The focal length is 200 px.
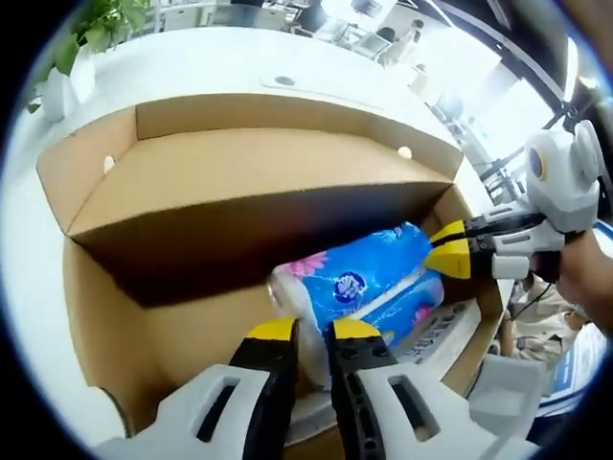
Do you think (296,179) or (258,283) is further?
(258,283)

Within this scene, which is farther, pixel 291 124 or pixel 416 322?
pixel 291 124

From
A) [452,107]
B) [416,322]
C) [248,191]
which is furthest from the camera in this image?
[452,107]

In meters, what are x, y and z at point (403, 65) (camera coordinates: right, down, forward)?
(1.684, -3.068, 2.600)

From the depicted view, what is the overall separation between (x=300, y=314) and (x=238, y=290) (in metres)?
0.057

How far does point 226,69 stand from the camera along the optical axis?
26.0 cm

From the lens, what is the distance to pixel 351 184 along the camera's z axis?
0.100 meters

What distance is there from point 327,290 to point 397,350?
0.316 ft

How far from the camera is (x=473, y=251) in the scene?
0.113 metres

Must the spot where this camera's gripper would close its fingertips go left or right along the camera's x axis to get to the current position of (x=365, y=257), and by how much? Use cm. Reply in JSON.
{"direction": "right", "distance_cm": 3.7}

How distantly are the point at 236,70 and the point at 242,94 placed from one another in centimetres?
20.3

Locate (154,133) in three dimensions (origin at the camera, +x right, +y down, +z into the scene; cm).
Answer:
(-15.7, -9.3, 13.6)

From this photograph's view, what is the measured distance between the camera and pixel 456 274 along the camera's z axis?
127 mm

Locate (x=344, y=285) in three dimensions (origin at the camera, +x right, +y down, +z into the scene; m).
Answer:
(0.018, 0.033, 0.115)

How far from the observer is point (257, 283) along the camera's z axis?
0.472 ft

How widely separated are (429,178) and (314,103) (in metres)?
0.153

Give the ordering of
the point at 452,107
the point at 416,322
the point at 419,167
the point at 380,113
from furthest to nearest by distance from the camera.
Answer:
the point at 452,107 > the point at 380,113 > the point at 419,167 > the point at 416,322

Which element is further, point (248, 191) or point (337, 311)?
point (337, 311)

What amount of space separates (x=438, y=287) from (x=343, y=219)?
10.0 centimetres

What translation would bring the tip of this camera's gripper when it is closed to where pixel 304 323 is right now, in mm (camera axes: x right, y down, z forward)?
(-3, 1, -22)

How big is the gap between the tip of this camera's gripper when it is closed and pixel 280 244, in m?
0.046

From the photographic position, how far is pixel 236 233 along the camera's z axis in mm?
97

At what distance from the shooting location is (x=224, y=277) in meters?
0.136

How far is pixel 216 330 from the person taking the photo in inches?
4.62

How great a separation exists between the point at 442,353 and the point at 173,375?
196 millimetres

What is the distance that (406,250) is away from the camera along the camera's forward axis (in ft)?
0.482

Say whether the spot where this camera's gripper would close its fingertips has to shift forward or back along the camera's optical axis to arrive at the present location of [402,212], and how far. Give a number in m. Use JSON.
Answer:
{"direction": "forward", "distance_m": 0.052}
